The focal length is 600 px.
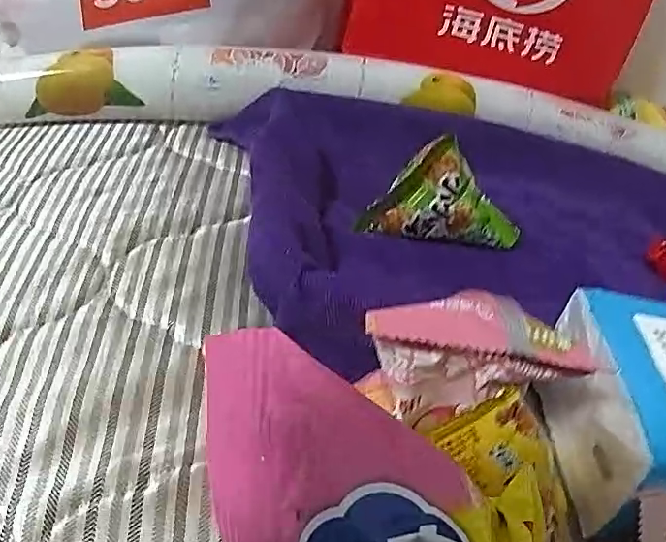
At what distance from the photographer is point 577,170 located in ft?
1.378

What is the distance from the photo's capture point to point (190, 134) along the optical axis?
40.0 cm

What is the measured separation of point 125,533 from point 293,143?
21.5cm

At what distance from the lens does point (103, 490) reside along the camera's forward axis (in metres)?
0.189

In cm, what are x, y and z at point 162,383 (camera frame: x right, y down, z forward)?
(-6.9, 4.3, 23.0)

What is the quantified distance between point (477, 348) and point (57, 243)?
22.7 centimetres

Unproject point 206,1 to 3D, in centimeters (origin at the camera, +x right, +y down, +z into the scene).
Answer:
(-8.7, -19.0, 37.6)

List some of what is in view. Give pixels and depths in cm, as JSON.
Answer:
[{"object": "rolled fruit-print sheet", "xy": [291, 78], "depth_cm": 38.5}, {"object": "green triangular packet", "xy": [438, 199], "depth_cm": 30.5}, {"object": "purple cloth", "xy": [583, 222], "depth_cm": 39.1}, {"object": "pink packet", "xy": [467, 340], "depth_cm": 17.1}, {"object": "yellow packet", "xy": [491, 446], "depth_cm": 16.6}]

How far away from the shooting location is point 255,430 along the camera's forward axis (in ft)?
0.312

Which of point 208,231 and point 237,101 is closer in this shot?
point 208,231

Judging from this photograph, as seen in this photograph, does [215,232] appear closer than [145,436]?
No

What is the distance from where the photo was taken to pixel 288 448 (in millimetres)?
91

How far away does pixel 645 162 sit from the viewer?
0.429 metres

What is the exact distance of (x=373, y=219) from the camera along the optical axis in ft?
1.038

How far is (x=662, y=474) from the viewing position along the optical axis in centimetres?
17.2

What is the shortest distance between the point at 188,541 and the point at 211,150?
267 millimetres

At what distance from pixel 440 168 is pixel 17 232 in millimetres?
225

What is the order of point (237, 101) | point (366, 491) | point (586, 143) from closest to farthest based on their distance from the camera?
point (366, 491) → point (237, 101) → point (586, 143)
